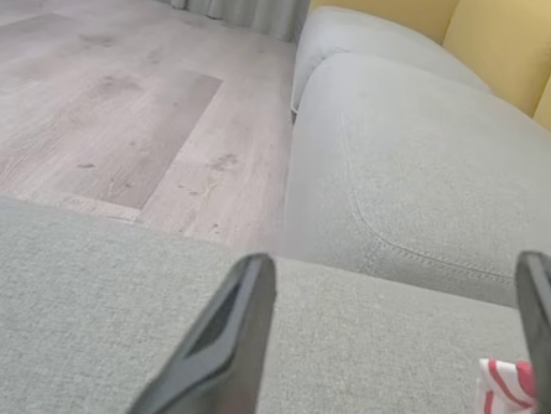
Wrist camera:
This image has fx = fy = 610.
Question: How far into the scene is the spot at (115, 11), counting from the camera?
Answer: 2.95 m.

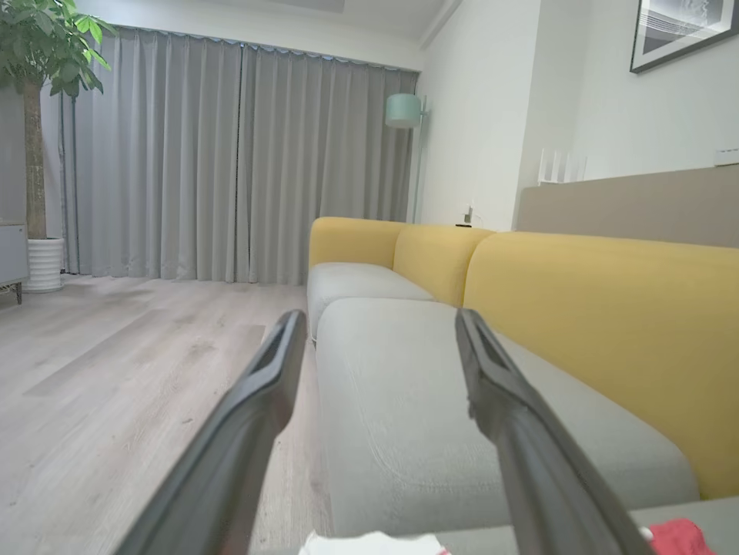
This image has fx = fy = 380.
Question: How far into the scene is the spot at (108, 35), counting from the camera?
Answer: 3.04 m.

